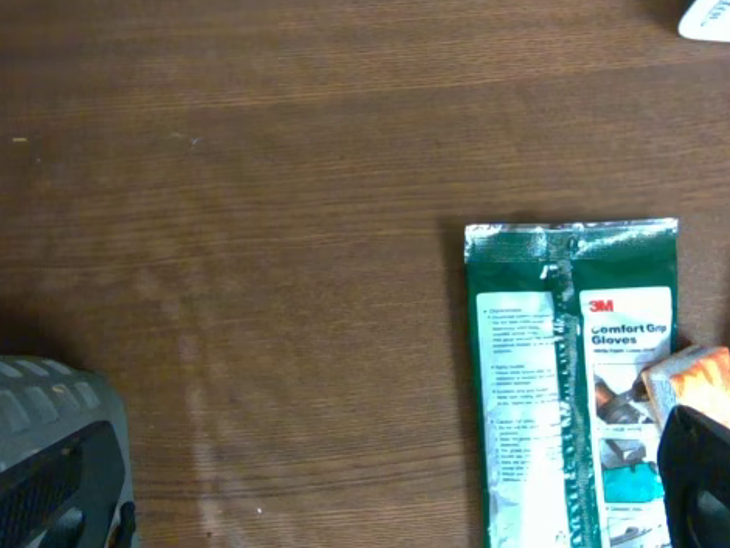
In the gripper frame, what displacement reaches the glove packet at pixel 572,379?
12.4 cm to the right, 13.4 cm down and 19.0 cm forward
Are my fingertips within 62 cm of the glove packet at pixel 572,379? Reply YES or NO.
YES
